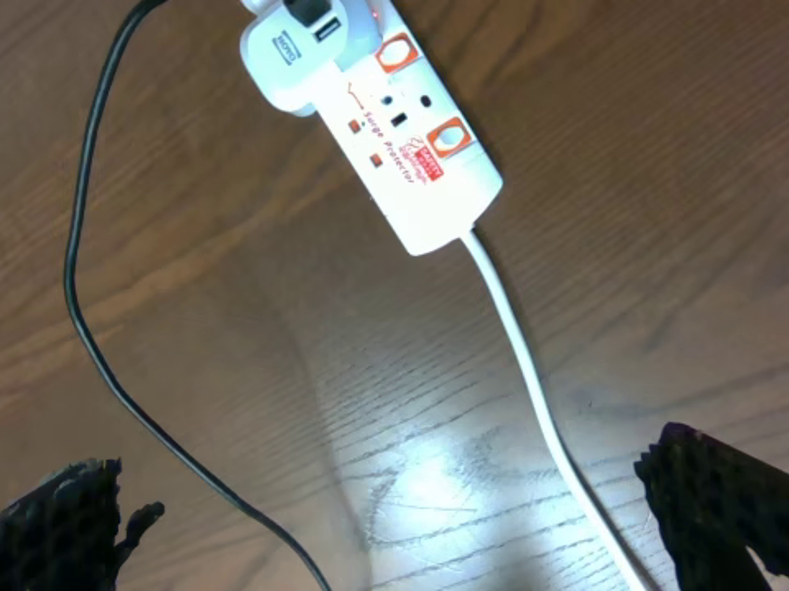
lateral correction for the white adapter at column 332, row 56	left
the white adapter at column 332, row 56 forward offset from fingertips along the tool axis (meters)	0.212
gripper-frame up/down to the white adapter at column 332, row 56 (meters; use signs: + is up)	0.068
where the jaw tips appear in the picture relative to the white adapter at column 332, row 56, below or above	below
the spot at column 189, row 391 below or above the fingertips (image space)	above
